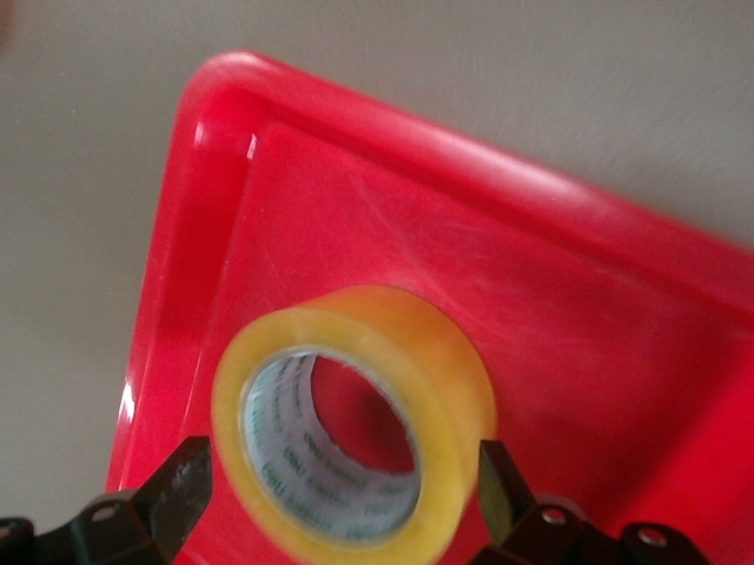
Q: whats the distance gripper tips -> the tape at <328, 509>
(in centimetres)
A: 5.9 centimetres
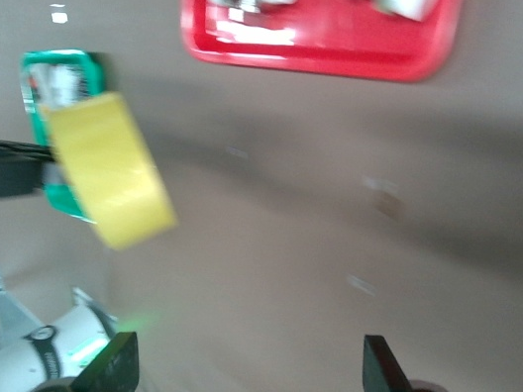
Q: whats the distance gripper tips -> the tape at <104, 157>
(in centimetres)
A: 20.9 centimetres
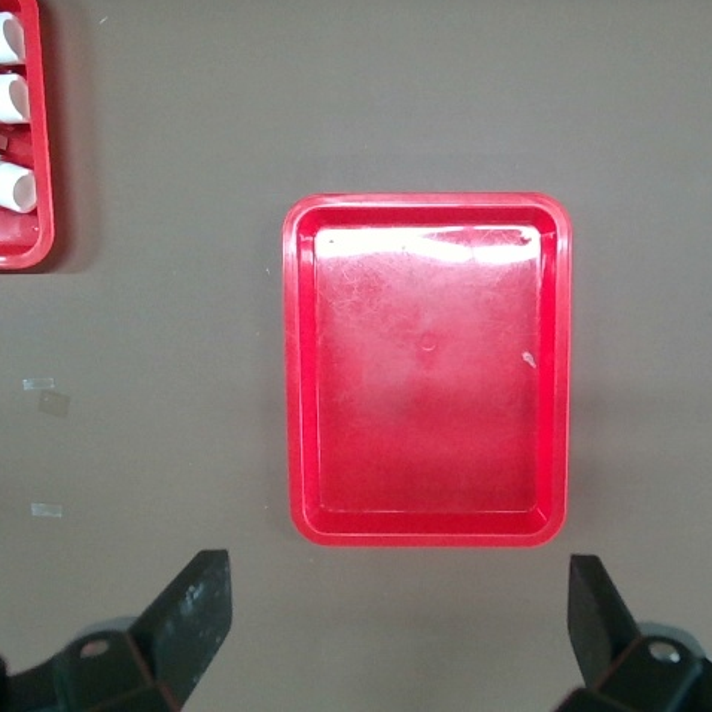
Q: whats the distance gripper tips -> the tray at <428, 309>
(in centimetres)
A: 41.3 centimetres
